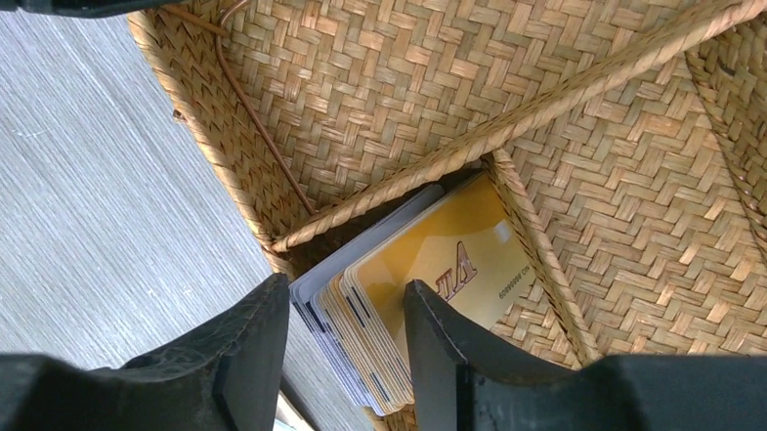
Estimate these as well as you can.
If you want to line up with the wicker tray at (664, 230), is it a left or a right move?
right
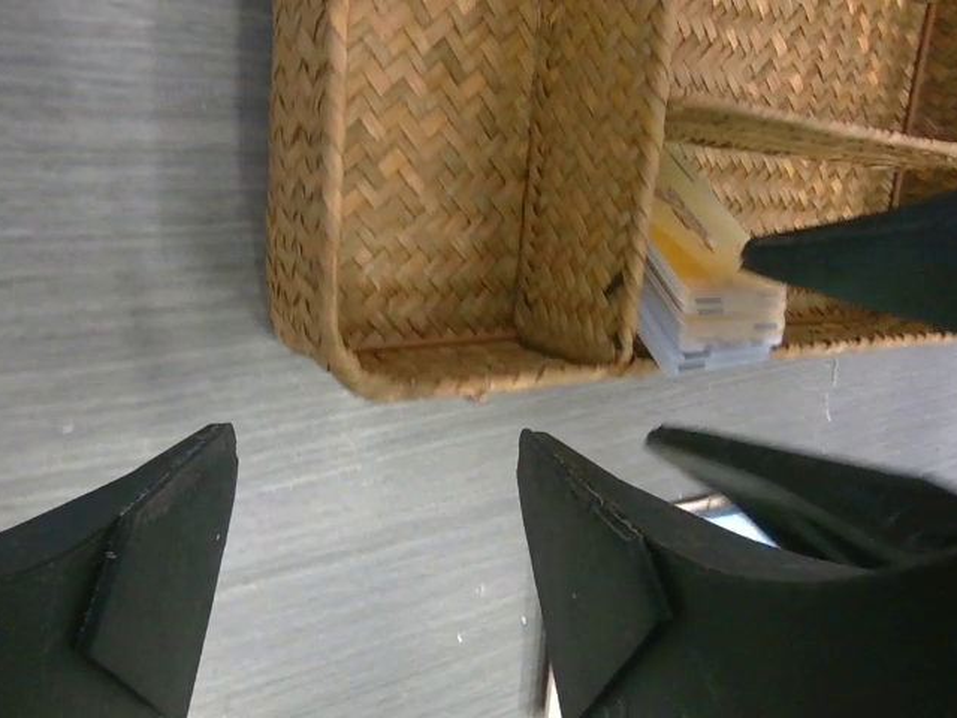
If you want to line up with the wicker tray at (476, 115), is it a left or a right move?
right
